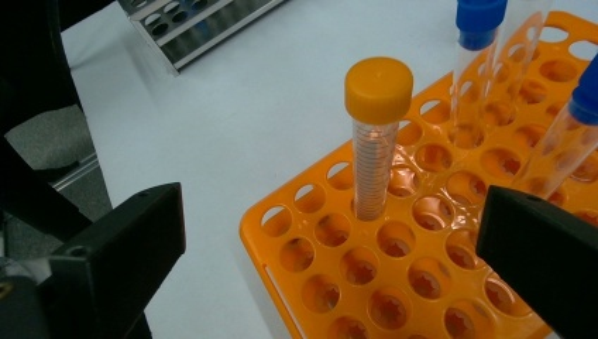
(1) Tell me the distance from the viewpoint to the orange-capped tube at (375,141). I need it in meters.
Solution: 0.107 m
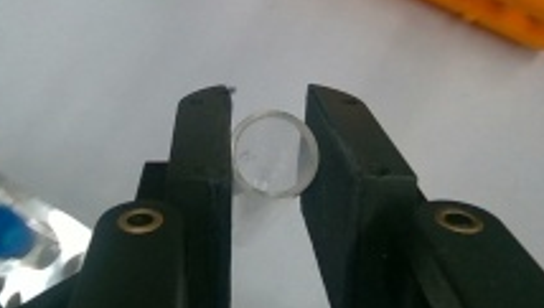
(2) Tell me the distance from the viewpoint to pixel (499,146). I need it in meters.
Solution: 0.322 m
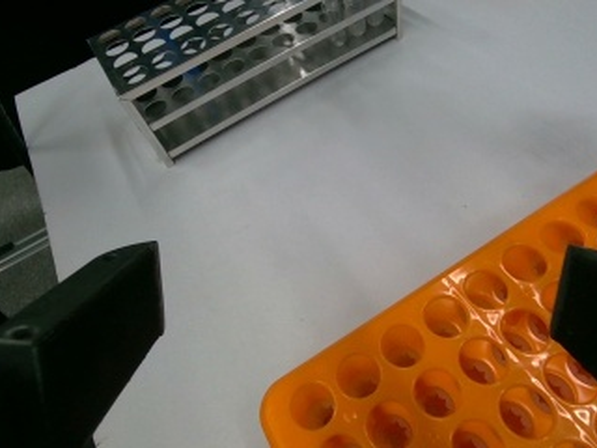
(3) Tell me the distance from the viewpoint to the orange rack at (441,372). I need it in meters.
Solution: 0.161 m
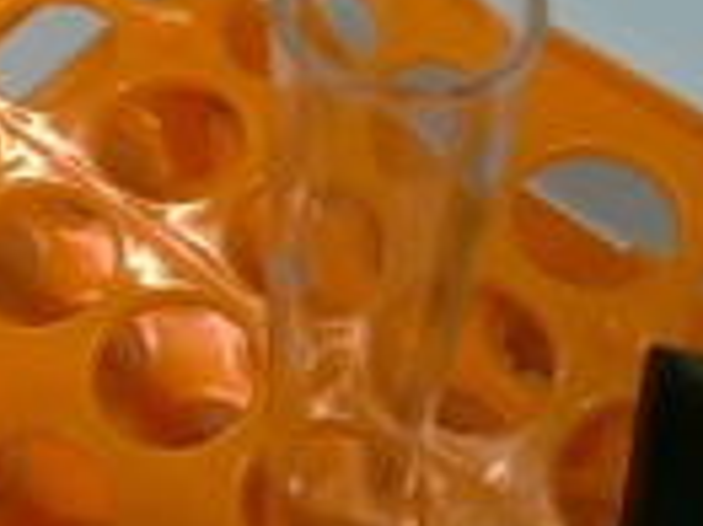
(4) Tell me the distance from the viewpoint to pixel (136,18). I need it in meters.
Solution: 0.152 m
